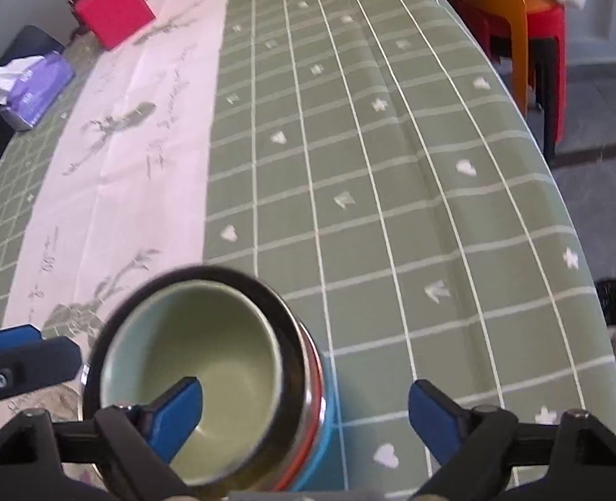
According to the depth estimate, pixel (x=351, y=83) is 39.8 centimeters from the camera.
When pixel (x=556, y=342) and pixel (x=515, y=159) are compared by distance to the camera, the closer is pixel (x=556, y=342).
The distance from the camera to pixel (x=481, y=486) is 6.0 centimeters.
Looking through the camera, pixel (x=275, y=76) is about 44.7 centimeters away.
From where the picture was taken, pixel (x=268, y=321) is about 18.4 centimeters away.
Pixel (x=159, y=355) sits 21.3 centimeters from the camera.
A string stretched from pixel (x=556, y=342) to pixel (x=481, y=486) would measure 20.1 centimeters.
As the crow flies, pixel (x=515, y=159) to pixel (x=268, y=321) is 23.4 centimeters.
